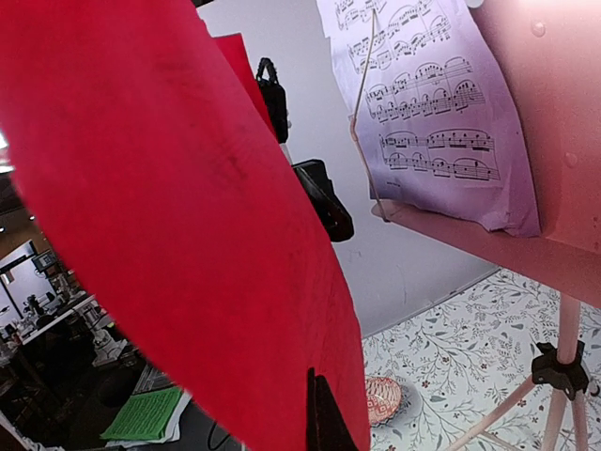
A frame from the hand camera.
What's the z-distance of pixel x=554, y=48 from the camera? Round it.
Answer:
Approx. 0.10 m
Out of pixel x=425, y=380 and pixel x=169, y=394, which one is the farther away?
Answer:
Pixel x=169, y=394
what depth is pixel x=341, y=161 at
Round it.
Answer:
Approx. 0.75 m
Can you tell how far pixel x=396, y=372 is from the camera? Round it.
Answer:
Approx. 0.63 m
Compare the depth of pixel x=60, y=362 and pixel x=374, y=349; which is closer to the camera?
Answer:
Pixel x=374, y=349
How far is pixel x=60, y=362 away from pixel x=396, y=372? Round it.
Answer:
Approx. 3.76 m
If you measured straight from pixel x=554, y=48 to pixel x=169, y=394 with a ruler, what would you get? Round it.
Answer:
Approx. 1.05 m
